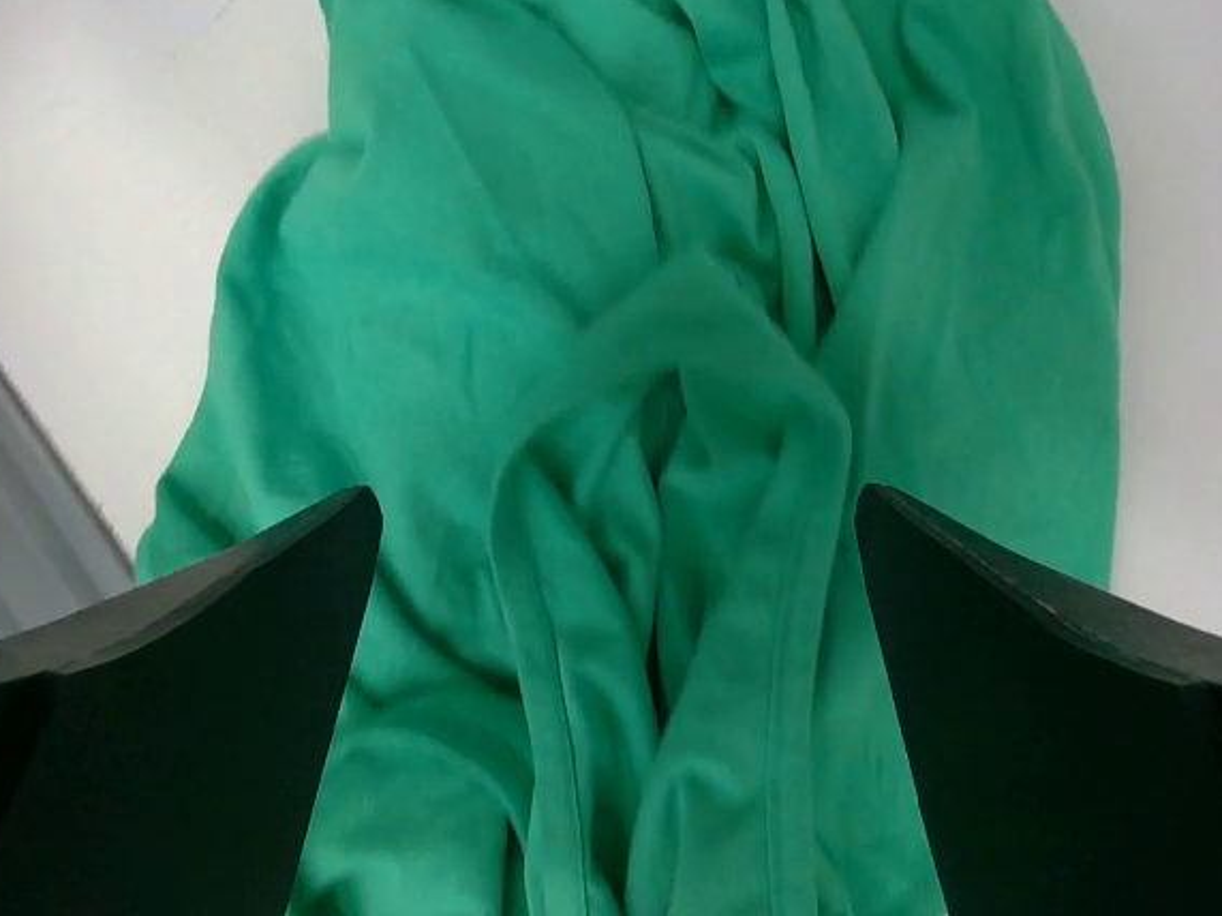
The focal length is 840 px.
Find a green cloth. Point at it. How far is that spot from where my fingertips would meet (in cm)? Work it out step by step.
Where the fingertips would meet: pixel (613, 512), depth: about 14.9 cm
Green cloth: pixel (696, 221), depth: about 20.5 cm
Forward = object depth - fingertip depth = 20.5 - 14.9 = 5.6 cm
Right of the fingertips: about 2.0 cm
Down from the fingertips: about -6.5 cm
Distance = sqrt(forward^2 + right^2 + down^2) = sqrt(5.6^2 + 2.0^2 + (-6.5)^2) = 8.8 cm
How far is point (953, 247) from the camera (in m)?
0.206
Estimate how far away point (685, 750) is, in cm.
19.4
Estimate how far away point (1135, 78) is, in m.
0.227
